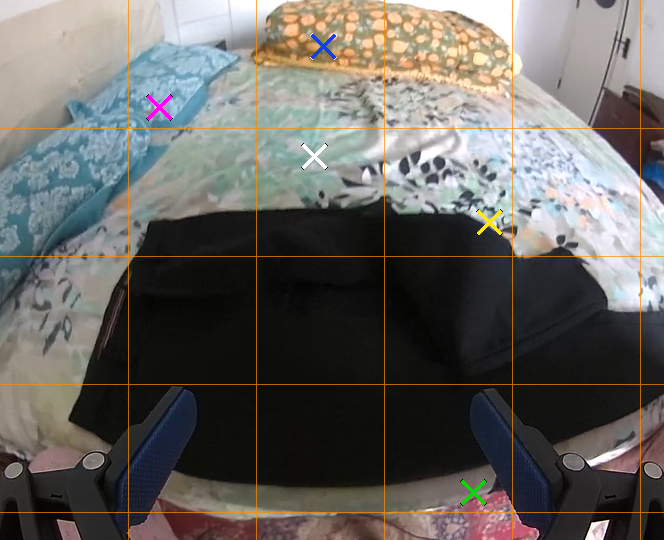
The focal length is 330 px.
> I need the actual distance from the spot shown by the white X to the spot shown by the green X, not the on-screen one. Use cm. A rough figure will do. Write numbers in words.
sixty-two centimetres
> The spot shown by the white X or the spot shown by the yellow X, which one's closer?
the spot shown by the yellow X
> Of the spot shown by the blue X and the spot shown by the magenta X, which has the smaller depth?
the spot shown by the magenta X
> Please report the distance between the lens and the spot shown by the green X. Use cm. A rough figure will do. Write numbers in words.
twenty-five centimetres
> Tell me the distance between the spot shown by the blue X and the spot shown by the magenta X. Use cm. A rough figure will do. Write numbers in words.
fifty-eight centimetres
